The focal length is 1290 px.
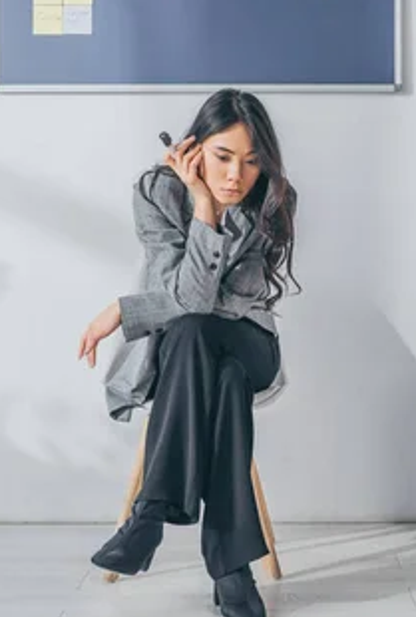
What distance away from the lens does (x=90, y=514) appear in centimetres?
315

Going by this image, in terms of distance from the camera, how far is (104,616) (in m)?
2.34

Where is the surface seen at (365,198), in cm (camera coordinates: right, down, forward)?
(38, -27, 310)

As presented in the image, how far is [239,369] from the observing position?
2361mm

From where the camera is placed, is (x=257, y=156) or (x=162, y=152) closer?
(x=257, y=156)

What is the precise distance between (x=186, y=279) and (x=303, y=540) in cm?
84

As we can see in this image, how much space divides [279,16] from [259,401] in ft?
3.29

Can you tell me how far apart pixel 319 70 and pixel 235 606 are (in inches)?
53.7

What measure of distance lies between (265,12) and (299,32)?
93 millimetres

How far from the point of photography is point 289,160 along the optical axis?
311 cm

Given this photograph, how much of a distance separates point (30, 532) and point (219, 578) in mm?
869

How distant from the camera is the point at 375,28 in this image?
3064mm

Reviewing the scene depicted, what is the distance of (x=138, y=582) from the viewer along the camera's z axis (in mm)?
2600

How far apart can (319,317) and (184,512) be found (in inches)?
36.7

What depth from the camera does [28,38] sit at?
3.10 metres

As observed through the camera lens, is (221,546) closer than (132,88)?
Yes

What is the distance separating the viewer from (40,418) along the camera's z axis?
3.15 meters

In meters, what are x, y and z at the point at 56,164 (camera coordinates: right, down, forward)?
(-0.36, -0.35, 3.13)

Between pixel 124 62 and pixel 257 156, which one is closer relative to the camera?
pixel 257 156

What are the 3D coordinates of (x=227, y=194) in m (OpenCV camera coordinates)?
(0.04, -0.22, 2.48)

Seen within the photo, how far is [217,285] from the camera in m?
2.41
